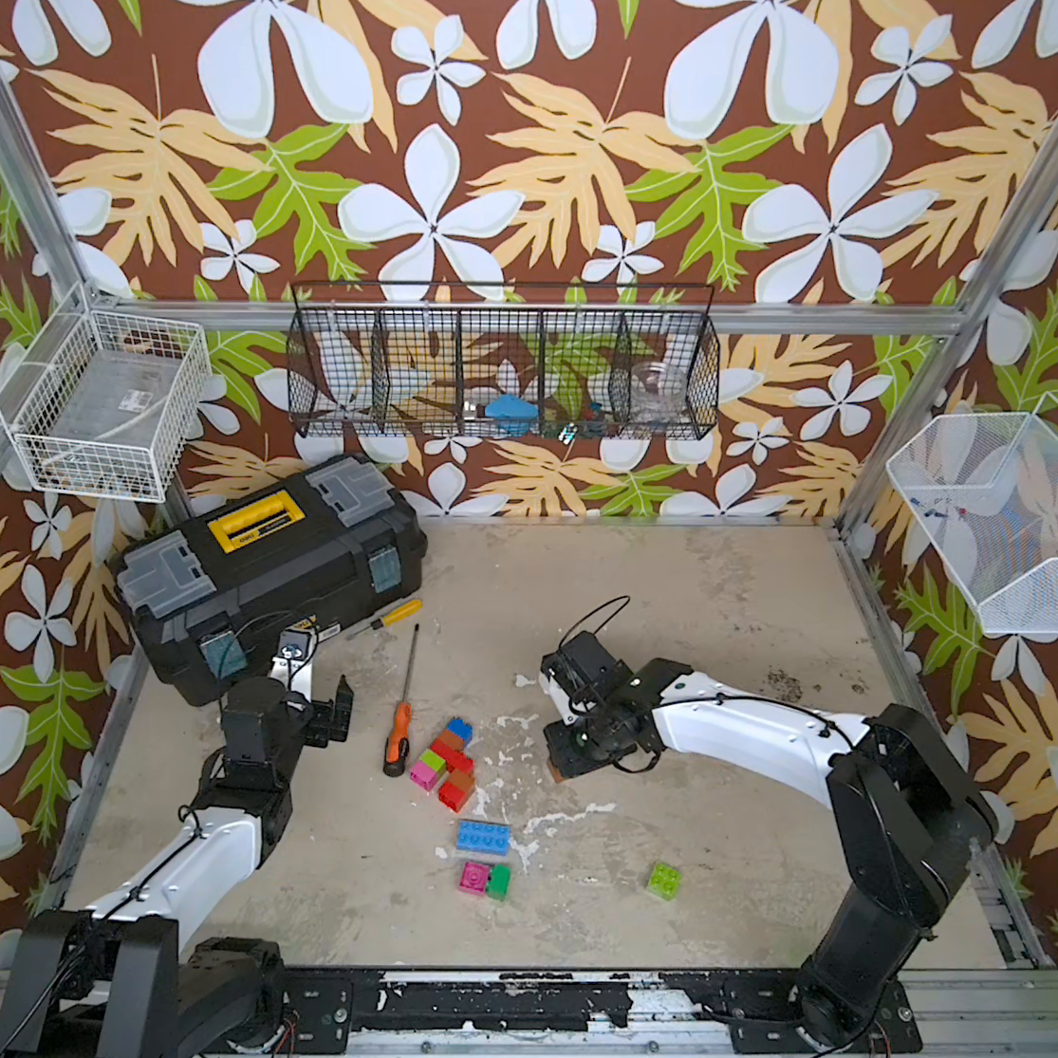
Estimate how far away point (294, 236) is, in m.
0.88
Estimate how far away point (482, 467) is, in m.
1.18
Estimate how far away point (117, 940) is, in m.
0.46
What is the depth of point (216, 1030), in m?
0.58
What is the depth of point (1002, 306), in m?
0.91
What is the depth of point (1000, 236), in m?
0.87
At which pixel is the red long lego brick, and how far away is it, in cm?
(454, 758), 92.3 cm
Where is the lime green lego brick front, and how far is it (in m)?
(665, 881), 0.837 m
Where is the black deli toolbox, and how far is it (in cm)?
(232, 590), 90.3 cm
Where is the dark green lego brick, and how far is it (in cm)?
(501, 875), 84.0 cm
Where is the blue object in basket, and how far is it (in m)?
(513, 415), 0.962 m
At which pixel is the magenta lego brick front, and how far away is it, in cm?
(473, 879), 83.5 cm
